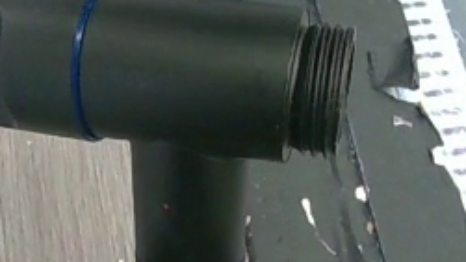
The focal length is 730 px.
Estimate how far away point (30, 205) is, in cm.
34.1
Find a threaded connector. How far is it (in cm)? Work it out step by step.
Pixel: (323, 45)
Endpoints: (312, 154), (328, 26)
Size in the image = √((328 - 312)² + (154 - 26)²) = 129 px
Real size ≈ 1.9 cm
Distance from the camera = focal length × real size / size in the image = 730 × 1.9 / 129 = 10.8 cm
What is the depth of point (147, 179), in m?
0.12
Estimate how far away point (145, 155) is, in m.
0.11
